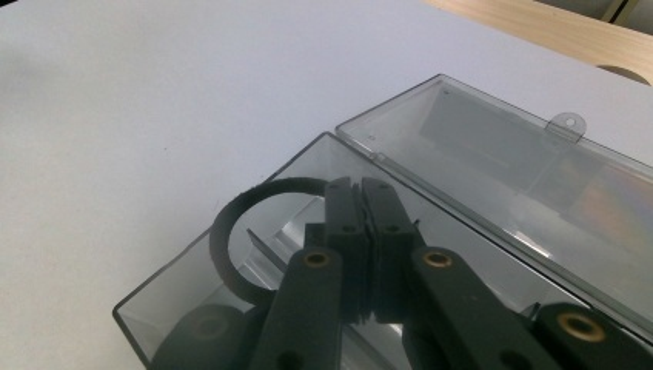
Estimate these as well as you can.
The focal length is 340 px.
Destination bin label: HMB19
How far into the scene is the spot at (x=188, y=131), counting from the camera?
The spot at (x=188, y=131) sits about 0.239m away.
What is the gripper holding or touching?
A black loop
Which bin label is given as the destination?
HMB19
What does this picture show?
A black robot gripper holds a dark loop over an open transparent plastic box on a white surface.
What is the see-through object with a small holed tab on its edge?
It is the hinged lid of a clear plastic box.
